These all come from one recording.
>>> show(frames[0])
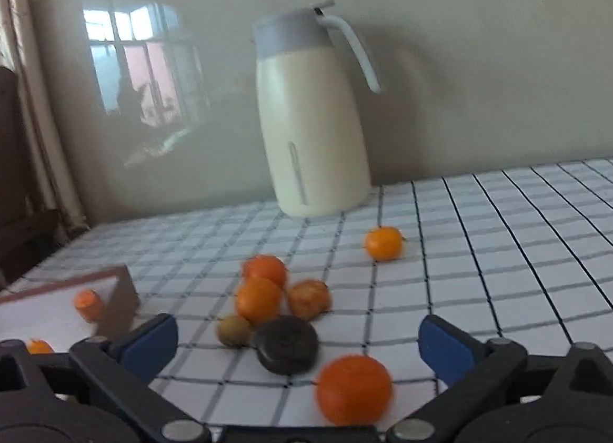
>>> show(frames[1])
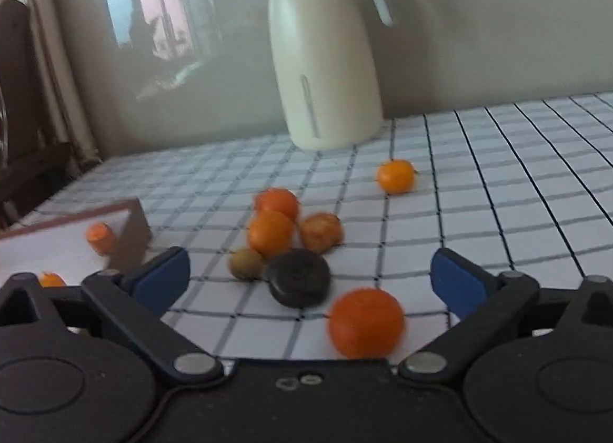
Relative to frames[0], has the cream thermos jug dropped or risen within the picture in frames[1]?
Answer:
Risen
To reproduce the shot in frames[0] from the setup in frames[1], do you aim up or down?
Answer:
Up
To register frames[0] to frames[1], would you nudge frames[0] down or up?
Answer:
Up
